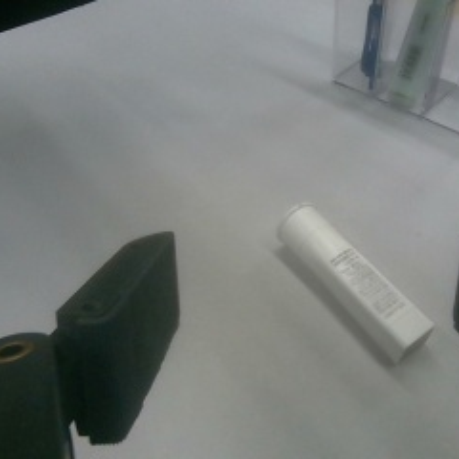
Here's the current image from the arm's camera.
In the real world, the longest dimension of the white tube at (381, 310) is about 9 cm.
The real width of the white tube at (381, 310) is roughly 2 cm.
Of the pair the white tube at (381, 310) and the green translucent highlighter, the one farther out is the green translucent highlighter.
